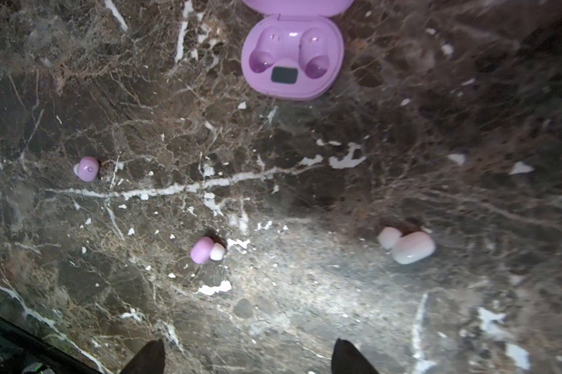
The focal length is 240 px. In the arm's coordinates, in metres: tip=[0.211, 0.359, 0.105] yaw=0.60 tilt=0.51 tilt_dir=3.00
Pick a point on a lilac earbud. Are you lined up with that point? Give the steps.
Lilac earbud: pixel (87, 167)
Going straight down, the gripper lands at: (290, 273)
Offset right in the picture ≈ -0.179 m
Offset up in the picture ≈ 0.075 m
Picture right, in the arm's axes = (cos(yaw), sin(yaw)) = (cos(0.60), sin(0.60)) = (0.825, 0.565)
Picture up, in the arm's axes = (-sin(yaw), cos(yaw)) = (-0.565, 0.825)
Move = offset right × picture right + offset up × picture up = -0.179 × (0.825, 0.565) + 0.075 × (-0.565, 0.825) = (-0.190, -0.039) m
Goal = tip + move = (0.211, 0.359) + (-0.190, -0.039) = (0.021, 0.320) m
Distance to move = √((-0.190)² + (-0.039)²) = 0.194 m
Lined up (within 0.02 m)? 0.194 ≥ 0.02, so no
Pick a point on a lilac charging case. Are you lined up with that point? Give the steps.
Lilac charging case: pixel (293, 50)
Going straight down, the gripper lands at: (290, 273)
Offset right in the picture ≈ 0.002 m
Offset up in the picture ≈ 0.133 m
Picture right, in the arm's axes = (cos(yaw), sin(yaw)) = (cos(0.60), sin(0.60)) = (0.825, 0.565)
Picture up, in the arm's axes = (-sin(yaw), cos(yaw)) = (-0.565, 0.825)
Move = offset right × picture right + offset up × picture up = 0.002 × (0.825, 0.565) + 0.133 × (-0.565, 0.825) = (-0.073, 0.111) m
Goal = tip + move = (0.211, 0.359) + (-0.073, 0.111) = (0.138, 0.470) m
Distance to move = √((-0.073)² + 0.111²) = 0.133 m
Lined up (within 0.02 m)? 0.133 ≥ 0.02, so no
